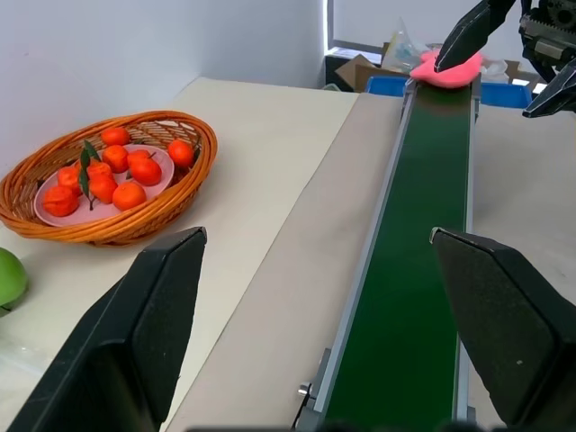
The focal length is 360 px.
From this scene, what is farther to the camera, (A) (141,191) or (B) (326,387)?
(A) (141,191)

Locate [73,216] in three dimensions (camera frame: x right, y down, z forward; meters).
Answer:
(-0.271, -0.001, 0.444)

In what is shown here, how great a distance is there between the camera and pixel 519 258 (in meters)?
0.08

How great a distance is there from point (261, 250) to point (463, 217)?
0.22m

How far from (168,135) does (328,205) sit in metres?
0.27

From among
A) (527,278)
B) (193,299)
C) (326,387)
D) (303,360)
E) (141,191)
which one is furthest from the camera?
(141,191)

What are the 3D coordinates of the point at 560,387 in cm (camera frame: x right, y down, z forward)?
(4.8, 3.0, 6.1)

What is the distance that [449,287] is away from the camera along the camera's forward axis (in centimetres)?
9.6

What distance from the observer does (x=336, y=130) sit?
1.939 ft

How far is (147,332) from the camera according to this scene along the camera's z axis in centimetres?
6.4

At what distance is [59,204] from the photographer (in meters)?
0.43

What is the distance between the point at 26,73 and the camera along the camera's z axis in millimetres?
453

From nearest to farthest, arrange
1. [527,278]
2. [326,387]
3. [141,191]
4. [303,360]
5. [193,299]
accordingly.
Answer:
1. [527,278]
2. [193,299]
3. [326,387]
4. [303,360]
5. [141,191]

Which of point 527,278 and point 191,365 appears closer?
point 527,278

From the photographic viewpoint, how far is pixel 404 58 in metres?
1.11

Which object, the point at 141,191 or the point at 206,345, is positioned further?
the point at 141,191

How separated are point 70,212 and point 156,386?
45.4cm

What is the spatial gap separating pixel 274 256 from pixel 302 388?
0.17 meters

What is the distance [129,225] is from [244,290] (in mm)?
145

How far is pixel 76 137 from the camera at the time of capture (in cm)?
49.8

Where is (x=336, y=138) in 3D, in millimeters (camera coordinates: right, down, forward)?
(77, -128, 574)

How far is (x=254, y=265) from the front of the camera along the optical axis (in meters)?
0.41

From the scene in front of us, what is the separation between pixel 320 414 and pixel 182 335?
19.4 centimetres
